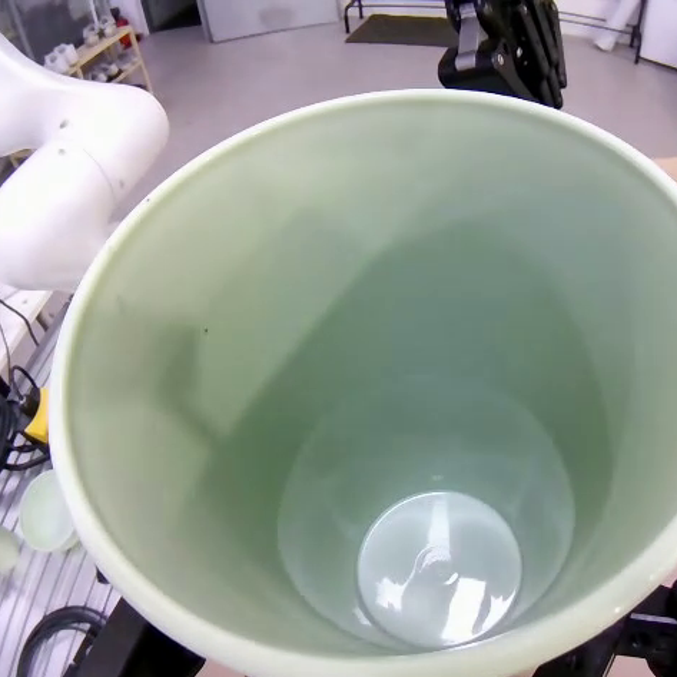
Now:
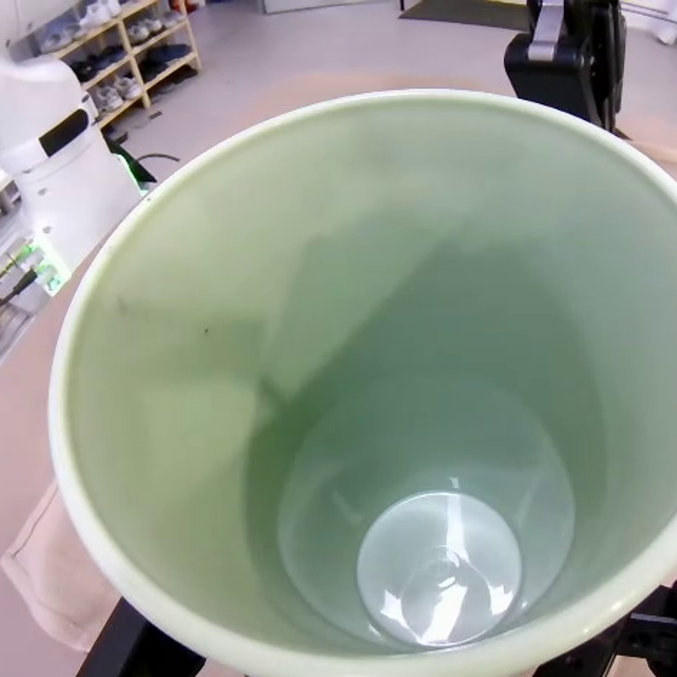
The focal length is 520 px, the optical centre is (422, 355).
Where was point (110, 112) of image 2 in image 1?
hidden
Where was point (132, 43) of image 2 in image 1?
hidden
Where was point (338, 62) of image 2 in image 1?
[293, 94]
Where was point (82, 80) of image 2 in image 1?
hidden
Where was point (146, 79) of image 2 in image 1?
hidden
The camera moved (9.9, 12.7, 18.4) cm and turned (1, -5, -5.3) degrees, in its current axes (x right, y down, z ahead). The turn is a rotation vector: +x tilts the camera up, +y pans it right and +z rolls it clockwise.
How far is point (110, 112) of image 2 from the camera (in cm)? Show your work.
In image 1: hidden, so can't triangulate
Depth ≈ 222.9 cm
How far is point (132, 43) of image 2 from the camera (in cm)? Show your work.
In image 1: hidden, so can't triangulate
Depth ≈ 218.1 cm
